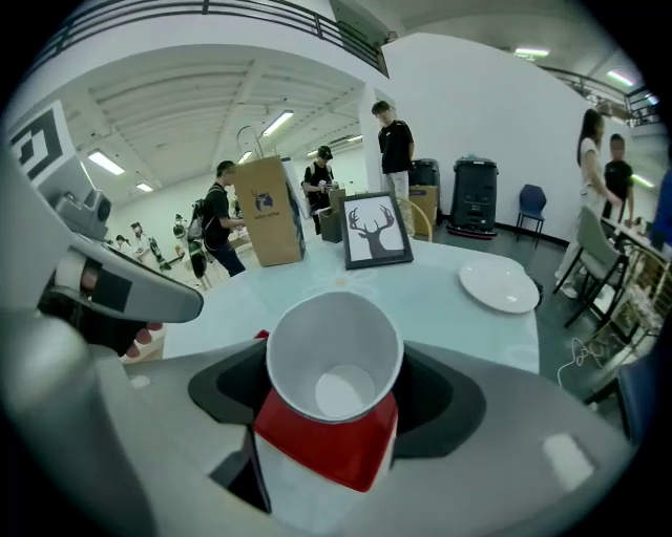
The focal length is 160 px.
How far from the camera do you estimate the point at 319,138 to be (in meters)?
4.099

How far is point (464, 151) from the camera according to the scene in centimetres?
169.6

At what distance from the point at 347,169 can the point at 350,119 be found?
4.988 feet

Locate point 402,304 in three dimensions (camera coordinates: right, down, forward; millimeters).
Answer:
(103, 61, 230)

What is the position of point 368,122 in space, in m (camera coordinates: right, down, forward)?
(0.481, -2.142, 1.869)

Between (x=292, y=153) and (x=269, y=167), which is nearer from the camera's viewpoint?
(x=269, y=167)

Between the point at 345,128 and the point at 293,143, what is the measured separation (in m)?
1.604

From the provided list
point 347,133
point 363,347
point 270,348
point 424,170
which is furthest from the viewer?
point 347,133

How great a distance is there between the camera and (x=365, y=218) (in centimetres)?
37.2

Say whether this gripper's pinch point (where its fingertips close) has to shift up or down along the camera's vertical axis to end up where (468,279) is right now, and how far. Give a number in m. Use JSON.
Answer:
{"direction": "up", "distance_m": 0.028}

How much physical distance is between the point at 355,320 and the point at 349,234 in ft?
0.947

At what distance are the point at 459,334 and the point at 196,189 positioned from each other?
6.567 metres

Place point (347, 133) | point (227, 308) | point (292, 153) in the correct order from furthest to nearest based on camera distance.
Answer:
point (292, 153) → point (347, 133) → point (227, 308)

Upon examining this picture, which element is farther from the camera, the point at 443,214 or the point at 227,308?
the point at 443,214

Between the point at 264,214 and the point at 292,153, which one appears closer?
the point at 264,214

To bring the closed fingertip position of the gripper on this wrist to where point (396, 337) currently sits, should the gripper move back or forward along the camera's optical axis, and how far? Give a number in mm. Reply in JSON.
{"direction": "back", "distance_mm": 38}

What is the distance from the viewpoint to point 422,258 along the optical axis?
1.088 ft

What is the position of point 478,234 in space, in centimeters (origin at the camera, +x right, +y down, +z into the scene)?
(184.8, -40.4, 163.4)

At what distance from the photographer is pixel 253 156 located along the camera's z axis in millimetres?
3941

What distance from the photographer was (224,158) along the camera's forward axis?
3.689m

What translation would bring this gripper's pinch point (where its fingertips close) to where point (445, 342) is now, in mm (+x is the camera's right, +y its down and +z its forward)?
(140, 40, 52)

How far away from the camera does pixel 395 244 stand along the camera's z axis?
0.341 m

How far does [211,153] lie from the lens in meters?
3.114

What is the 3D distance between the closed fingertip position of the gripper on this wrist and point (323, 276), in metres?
0.238

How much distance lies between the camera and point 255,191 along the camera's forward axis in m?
0.324

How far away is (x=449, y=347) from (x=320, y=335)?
161 mm

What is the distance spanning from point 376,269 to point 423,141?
3021mm
